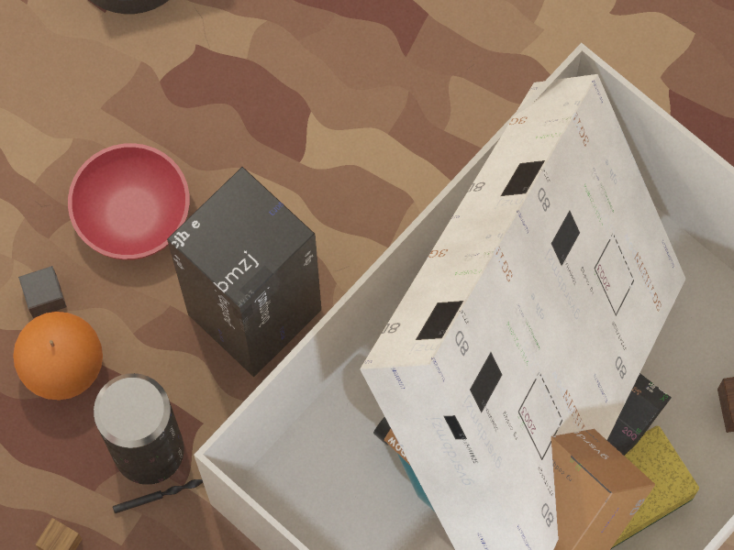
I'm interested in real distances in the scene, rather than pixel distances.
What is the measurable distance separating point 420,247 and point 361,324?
0.073 meters

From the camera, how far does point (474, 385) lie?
1.545 m

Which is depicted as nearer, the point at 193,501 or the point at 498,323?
the point at 498,323

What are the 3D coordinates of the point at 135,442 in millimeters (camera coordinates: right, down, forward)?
(-160, 115, 1685)

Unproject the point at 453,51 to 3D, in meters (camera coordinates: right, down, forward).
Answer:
(0.068, -0.174, 1.908)

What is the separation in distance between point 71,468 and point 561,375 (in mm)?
399

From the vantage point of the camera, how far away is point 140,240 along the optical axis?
1861 mm

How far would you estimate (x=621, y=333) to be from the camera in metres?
1.714

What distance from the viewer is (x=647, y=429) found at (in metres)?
1.767

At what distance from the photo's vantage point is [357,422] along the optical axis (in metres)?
1.821

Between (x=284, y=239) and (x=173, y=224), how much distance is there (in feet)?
0.704

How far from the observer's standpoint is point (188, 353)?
72.44 inches

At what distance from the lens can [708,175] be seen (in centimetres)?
173.5

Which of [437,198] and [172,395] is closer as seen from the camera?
[437,198]

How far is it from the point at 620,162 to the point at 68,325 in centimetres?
41.9

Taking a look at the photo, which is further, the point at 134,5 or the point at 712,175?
the point at 134,5

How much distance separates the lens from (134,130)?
6.204 ft
